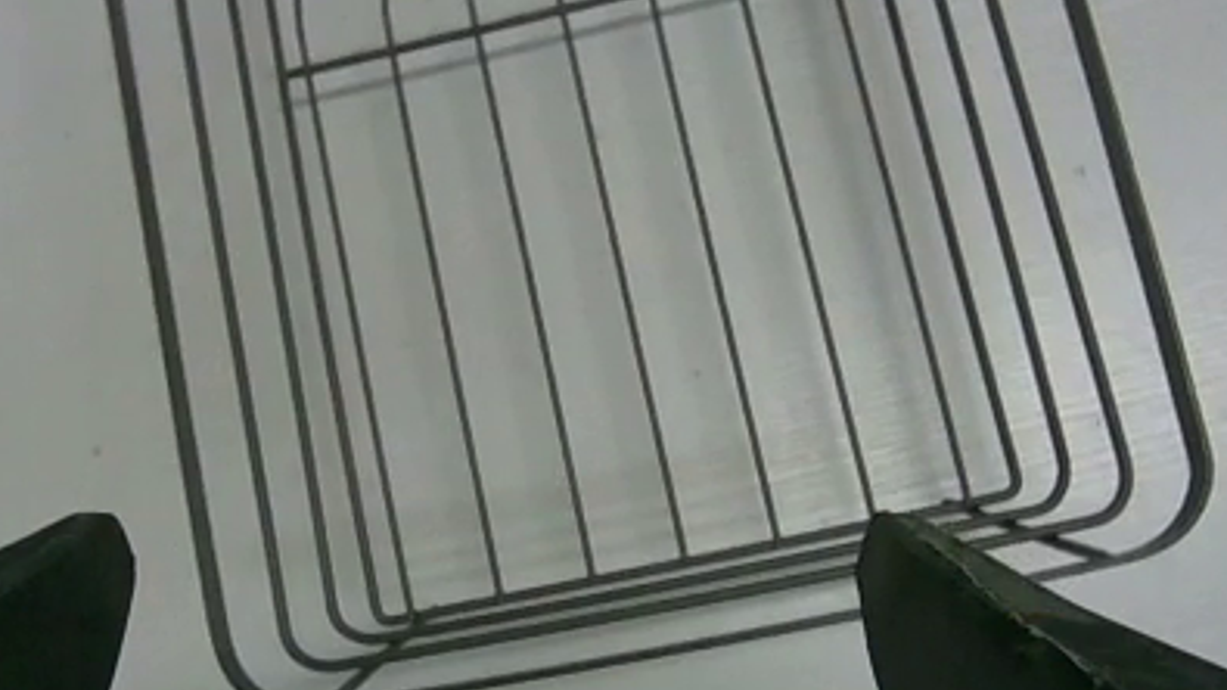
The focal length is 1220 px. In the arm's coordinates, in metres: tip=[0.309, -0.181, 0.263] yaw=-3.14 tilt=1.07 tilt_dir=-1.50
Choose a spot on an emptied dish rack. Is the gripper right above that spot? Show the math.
Emptied dish rack: at (588, 1)
Spot straight below the gripper: (612, 592)
Offset right in the image ≈ -0.005 m
Offset up in the image ≈ 0.204 m
Image right, in the arm's axes = (cos(yaw), sin(yaw)) = (cos(-3.14), sin(-3.14)) = (-1.000, -0.002)
Image up, in the arm's axes = (-sin(yaw), cos(yaw)) = (0.002, -1.000)
Move = offset right × image right + offset up × image up = -0.005 × (-1.000, -0.002) + 0.204 × (0.002, -1.000) = (0.005, -0.204) m
New position = tip + move = (0.309, -0.181) + (0.005, -0.204) = (0.314, -0.385) m
Length of the move = √(0.005² + (-0.204)²) = 0.204 m
Lined up (within 0.02 m)? 0.204 ≥ 0.02, so no
